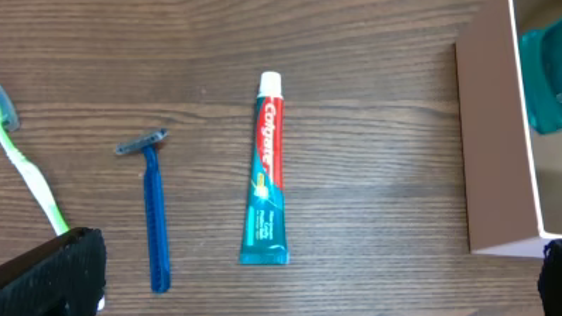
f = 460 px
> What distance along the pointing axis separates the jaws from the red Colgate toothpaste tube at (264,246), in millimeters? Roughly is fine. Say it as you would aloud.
One hundred seventy-three millimetres
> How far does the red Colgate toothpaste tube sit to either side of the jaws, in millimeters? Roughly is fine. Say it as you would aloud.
Left: thirty-nine millimetres
